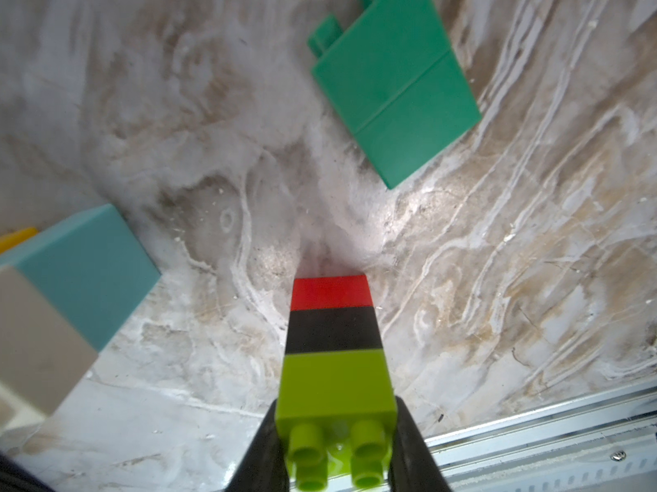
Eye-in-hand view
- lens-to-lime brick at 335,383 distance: 75 mm
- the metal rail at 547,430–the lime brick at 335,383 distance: 202 mm
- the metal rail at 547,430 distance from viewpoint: 181 mm
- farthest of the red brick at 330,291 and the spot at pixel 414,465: The red brick at 330,291
